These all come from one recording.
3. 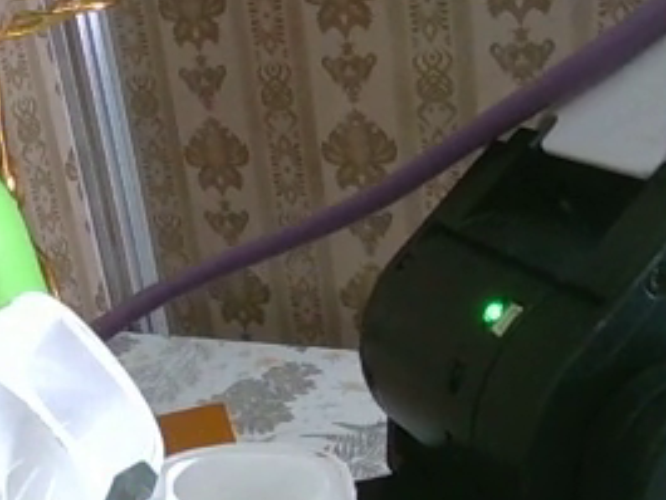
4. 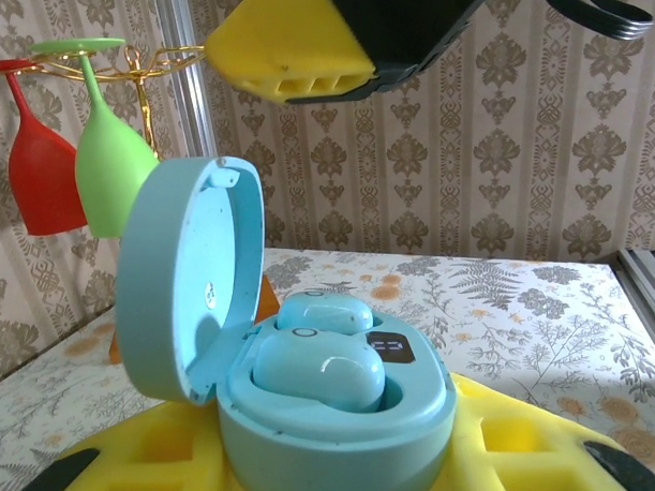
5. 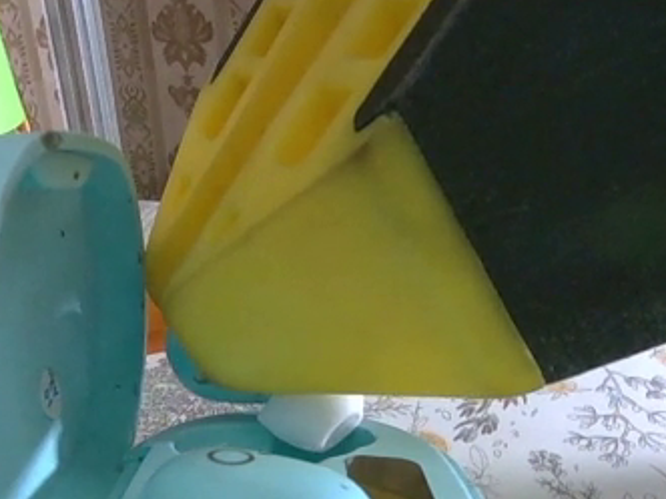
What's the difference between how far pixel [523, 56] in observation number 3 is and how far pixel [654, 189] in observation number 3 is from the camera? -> approximately 57.7 cm
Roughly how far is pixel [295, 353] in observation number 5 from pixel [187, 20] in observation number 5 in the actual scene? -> approximately 73.9 cm
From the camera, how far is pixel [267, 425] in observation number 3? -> approximately 73.6 cm
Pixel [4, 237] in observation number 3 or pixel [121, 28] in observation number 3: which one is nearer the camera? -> pixel [4, 237] in observation number 3
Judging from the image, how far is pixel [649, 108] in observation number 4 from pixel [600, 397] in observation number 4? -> approximately 42.2 cm
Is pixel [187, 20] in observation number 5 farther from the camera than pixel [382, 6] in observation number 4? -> yep
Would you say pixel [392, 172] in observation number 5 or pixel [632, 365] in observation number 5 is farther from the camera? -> pixel [632, 365] in observation number 5
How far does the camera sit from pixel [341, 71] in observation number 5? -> approximately 8.2 cm
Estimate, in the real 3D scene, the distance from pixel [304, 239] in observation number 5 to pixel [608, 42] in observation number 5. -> approximately 3.2 cm
